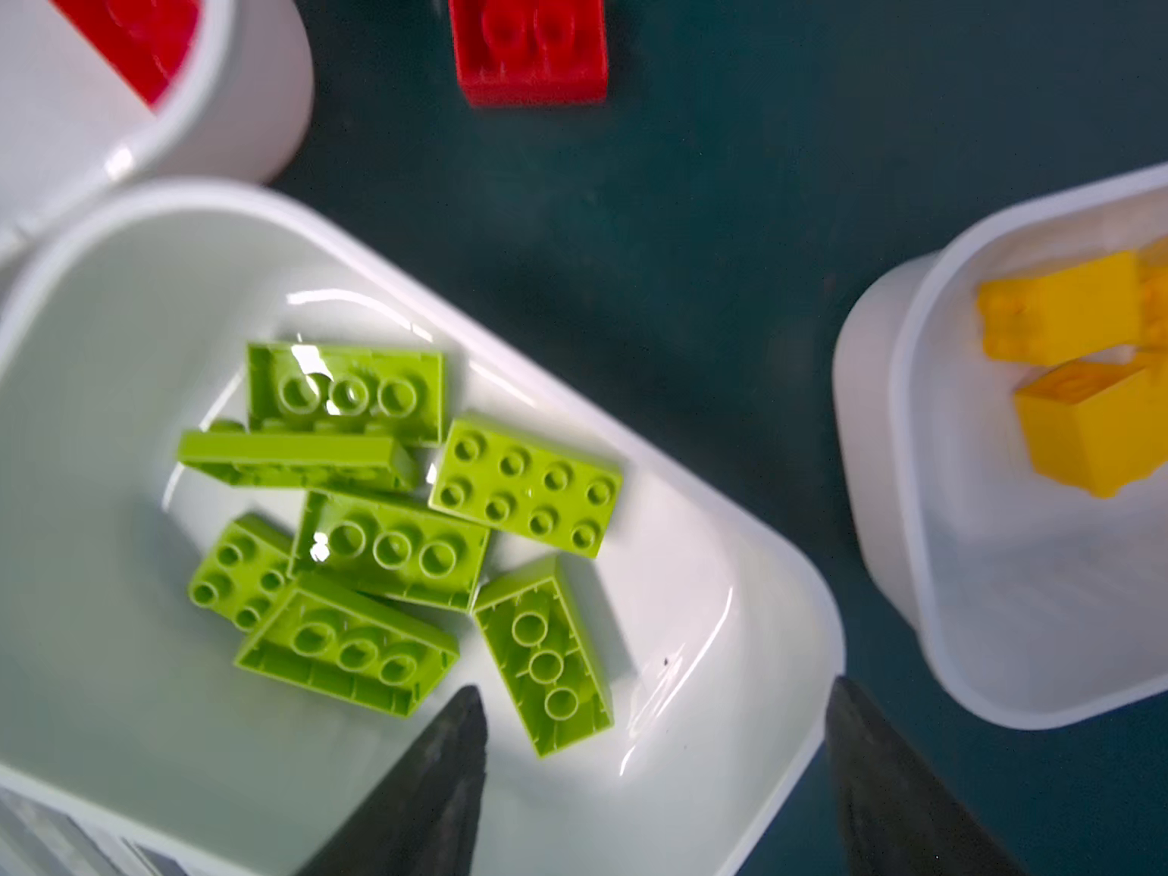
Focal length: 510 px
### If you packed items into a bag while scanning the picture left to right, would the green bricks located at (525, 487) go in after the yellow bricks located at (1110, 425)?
no

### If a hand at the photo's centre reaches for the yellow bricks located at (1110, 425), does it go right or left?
right

